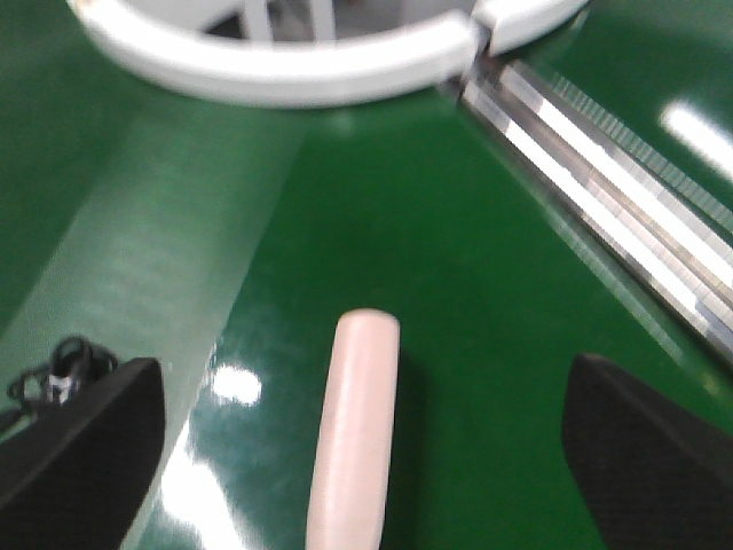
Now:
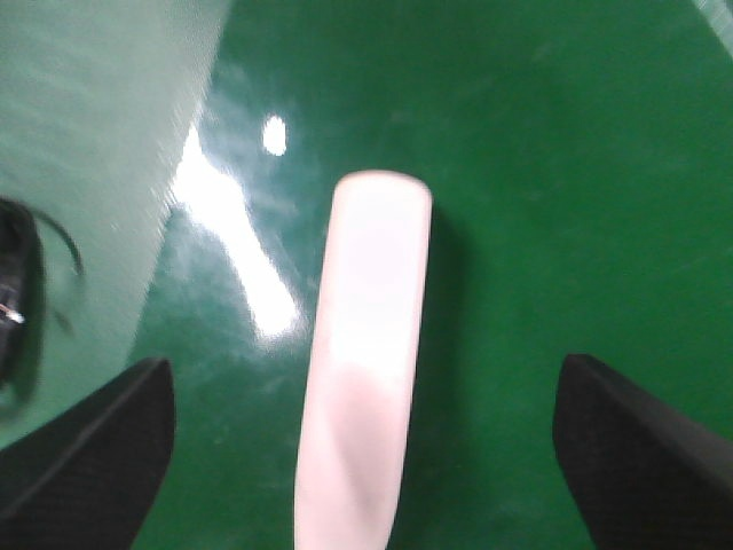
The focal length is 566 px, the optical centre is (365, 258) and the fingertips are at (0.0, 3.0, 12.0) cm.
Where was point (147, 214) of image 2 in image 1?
[194, 361]
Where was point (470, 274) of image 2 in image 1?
[428, 396]
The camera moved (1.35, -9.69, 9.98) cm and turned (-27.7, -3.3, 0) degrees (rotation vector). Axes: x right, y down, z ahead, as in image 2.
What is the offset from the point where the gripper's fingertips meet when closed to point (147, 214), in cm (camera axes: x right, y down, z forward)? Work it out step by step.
Same point in image 1: (194, 361)
Lens distortion: small
Corrected for the turn = (194, 361) rotated by (27.7, 3.3, 0) degrees = (225, 81)
Shift in y = 81 - 214 = -133 px
Pixels from centre = 81 - 258 = -177 px
Depth = (focal length * move down - pixels from centre * move ahead) / shift = (566 * (-9.69) - (-177) * 9.98) / (-133) = (-5484.54 - (-1766.46)) / (-133) = -3718.08 / (-133) = 28.0 cm
Right of the camera = (x - centre x) * depth / focal length = (147 - 365) * 28.0 / 566 = -10.8 cm
Down from the camera = (y - centre y) * depth / focal length = (214 - 258) * 28.0 / 566 = -2.2 cm
From the fingertips = (right, down, depth) - fingertips = (-10.8, -2.2, 28.0) - (0.0, 3.0, 12.0) = (-10.8, -5.2, 16.0) cm
If I closed now, would that point be between the fingertips? no
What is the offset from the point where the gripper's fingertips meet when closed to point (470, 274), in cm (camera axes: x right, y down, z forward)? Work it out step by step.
Same point in image 1: (428, 396)
Lens distortion: small
Corrected for the turn = (428, 396) rotated by (27.7, 3.3, 0) degrees = (462, 117)
Shift in y = 117 - 274 = -157 px
Pixels from centre = 117 - 258 = -141 px
Depth = (focal length * move down - pixels from centre * move ahead) / shift = (566 * (-9.69) - (-141) * 9.98) / (-157) = (-5484.54 - (-1407.18)) / (-157) = -4077.36 / (-157) = 26.0 cm
Right of the camera = (x - centre x) * depth / focal length = (470 - 365) * 26.0 / 566 = 4.8 cm
Down from the camera = (y - centre y) * depth / focal length = (274 - 258) * 26.0 / 566 = 0.7 cm
From the fingertips = (right, down, depth) - fingertips = (4.8, 0.7, 26.0) - (0.0, 3.0, 12.0) = (4.8, -2.3, 14.0) cm
If I closed now, would that point be between the fingertips? no
